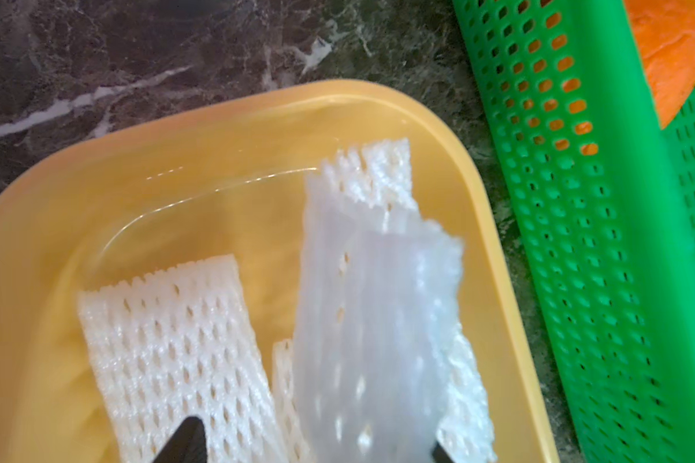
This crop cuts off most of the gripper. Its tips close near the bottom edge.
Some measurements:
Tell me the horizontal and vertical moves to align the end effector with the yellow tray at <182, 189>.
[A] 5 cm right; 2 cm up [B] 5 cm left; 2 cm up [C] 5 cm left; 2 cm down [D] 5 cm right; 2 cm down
[B]
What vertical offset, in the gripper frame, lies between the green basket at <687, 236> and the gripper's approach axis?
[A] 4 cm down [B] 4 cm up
[B]
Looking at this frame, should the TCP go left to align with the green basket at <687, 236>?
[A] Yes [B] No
[B]
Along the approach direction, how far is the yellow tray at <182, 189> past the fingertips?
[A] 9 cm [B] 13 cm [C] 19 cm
[A]
